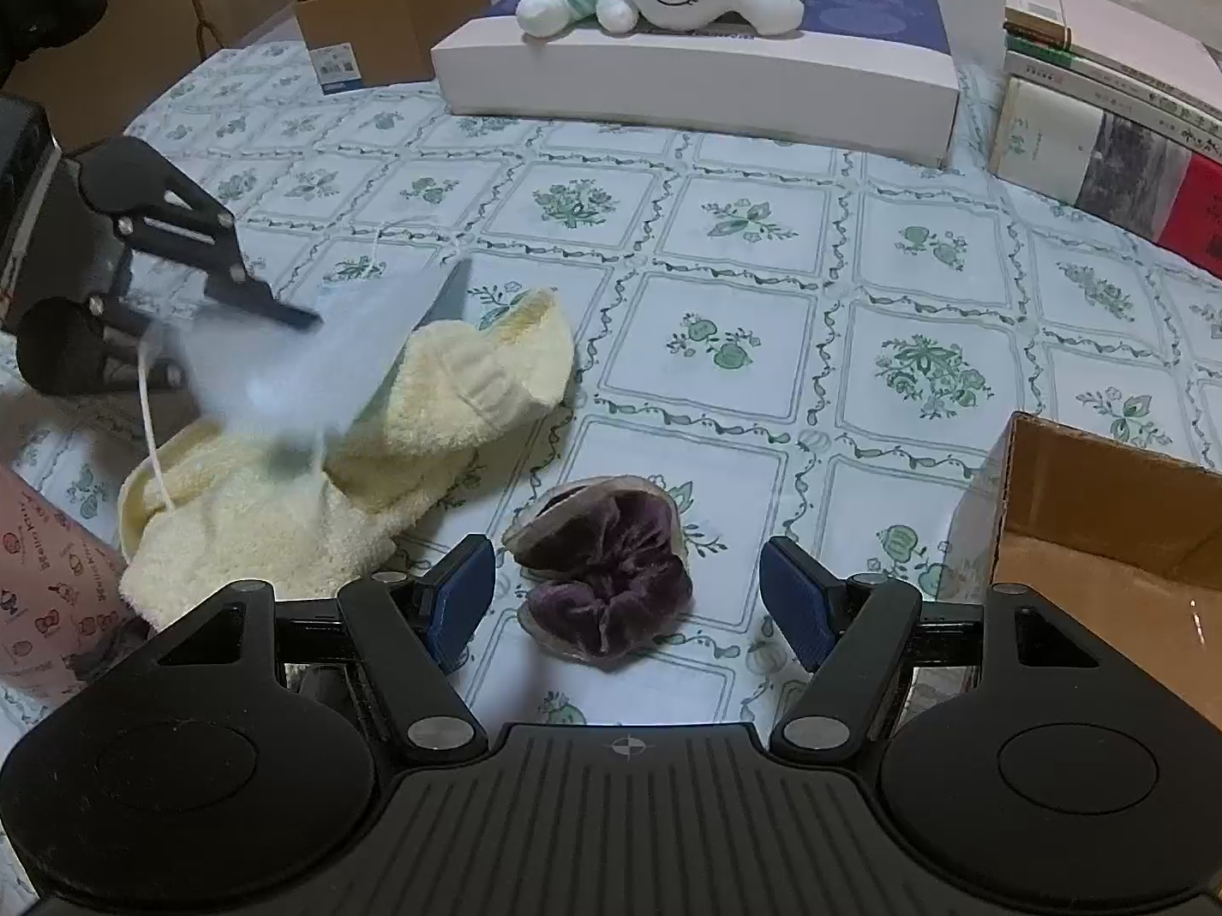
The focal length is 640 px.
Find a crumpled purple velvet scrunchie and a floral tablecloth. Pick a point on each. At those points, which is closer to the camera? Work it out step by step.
Crumpled purple velvet scrunchie: pixel (608, 587), depth ≈ 19.4 cm
Floral tablecloth: pixel (801, 334), depth ≈ 27.9 cm
Compare the depths: 19.4 < 27.9
Answer: crumpled purple velvet scrunchie
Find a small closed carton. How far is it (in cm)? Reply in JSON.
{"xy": [398, 8], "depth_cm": 44.2}
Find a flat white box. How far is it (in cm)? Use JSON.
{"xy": [698, 77], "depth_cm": 36.3}
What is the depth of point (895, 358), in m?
0.26
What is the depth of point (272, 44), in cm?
64.3
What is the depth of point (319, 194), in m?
0.40
